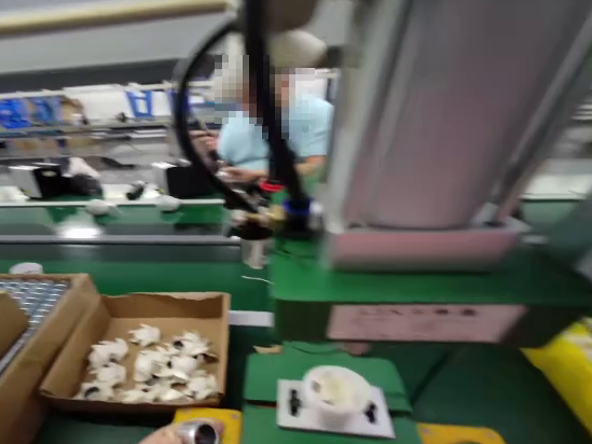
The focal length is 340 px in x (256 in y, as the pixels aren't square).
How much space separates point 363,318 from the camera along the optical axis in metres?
0.15

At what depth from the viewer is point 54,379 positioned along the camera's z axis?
0.31 metres

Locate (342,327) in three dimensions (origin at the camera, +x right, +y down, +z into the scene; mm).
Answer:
(20, 62, 152)

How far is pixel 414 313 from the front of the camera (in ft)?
0.48

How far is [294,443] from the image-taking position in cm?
28.8

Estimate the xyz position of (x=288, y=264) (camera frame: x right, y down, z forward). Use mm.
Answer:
(-4, 27, 164)

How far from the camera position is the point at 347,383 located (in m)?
0.31

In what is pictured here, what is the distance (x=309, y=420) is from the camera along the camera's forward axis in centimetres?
29.9

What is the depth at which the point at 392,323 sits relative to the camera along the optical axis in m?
0.15

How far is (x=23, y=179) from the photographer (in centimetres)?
109.2

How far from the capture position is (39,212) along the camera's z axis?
1.11m
